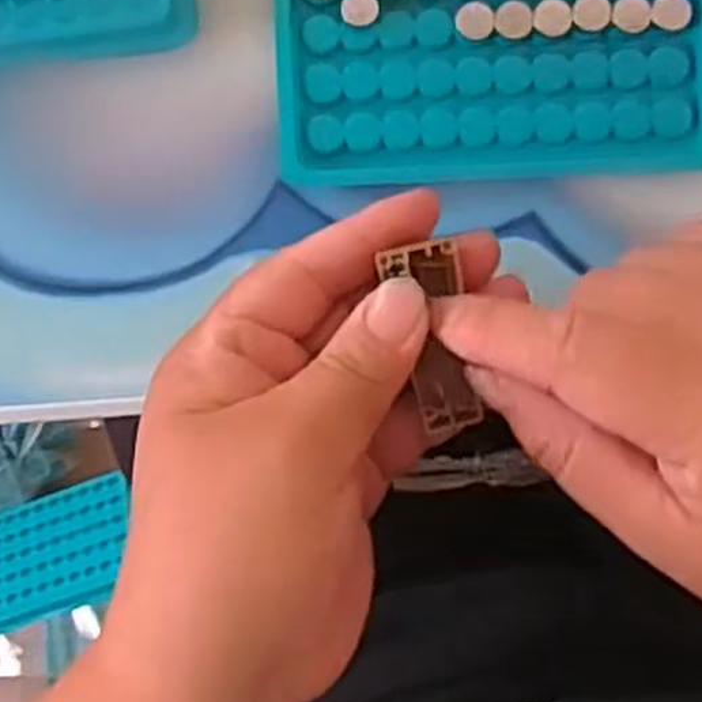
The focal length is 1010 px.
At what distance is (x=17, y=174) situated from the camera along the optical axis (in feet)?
0.990

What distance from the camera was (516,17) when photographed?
0.304 metres

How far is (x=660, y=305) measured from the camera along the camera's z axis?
9.27 inches

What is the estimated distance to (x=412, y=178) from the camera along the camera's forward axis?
0.315 meters

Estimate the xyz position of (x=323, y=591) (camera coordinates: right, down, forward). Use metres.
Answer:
(-0.007, 0.054, 0.245)

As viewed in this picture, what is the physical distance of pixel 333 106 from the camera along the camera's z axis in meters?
0.309

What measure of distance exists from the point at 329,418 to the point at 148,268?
0.338ft

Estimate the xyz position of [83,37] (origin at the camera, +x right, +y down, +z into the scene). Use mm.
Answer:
(-81, -95, 289)

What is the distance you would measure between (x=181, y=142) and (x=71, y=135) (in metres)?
0.034

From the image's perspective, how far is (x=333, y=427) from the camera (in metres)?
0.244

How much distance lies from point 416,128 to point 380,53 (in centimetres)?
2.6

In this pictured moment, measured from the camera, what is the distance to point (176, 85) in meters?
0.301

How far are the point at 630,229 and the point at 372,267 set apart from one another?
0.093 metres

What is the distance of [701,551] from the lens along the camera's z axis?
0.814 feet

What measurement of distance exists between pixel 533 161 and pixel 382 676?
0.561 feet

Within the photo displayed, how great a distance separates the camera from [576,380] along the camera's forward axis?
0.776 feet

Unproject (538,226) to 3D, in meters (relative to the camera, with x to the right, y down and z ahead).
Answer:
(0.057, -0.040, 0.320)
